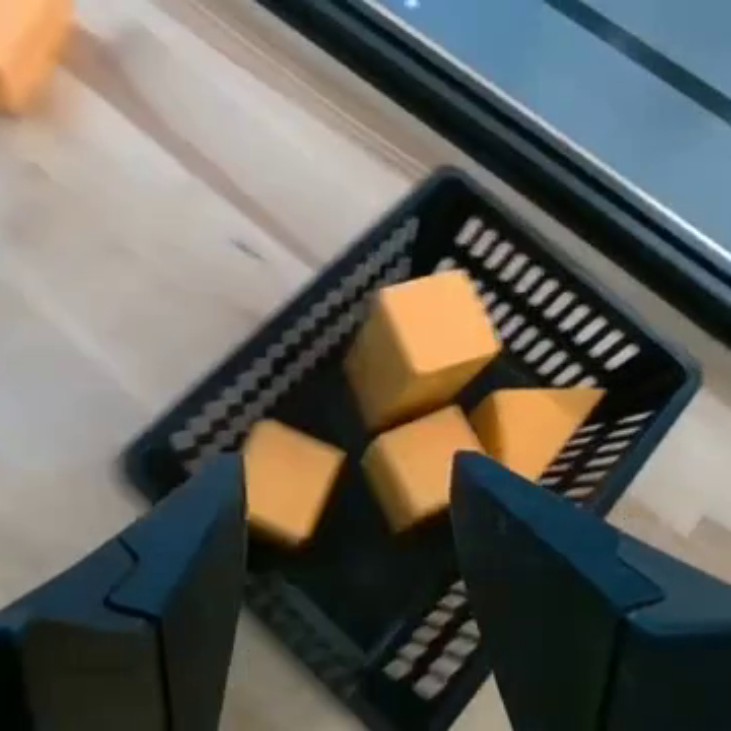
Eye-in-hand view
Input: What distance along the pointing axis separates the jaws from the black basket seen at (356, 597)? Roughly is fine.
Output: approximately 9 cm
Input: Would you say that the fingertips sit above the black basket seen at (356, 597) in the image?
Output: yes
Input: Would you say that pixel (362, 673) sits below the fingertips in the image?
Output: yes
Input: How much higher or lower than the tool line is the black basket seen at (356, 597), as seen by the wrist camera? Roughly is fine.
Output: 10 cm down
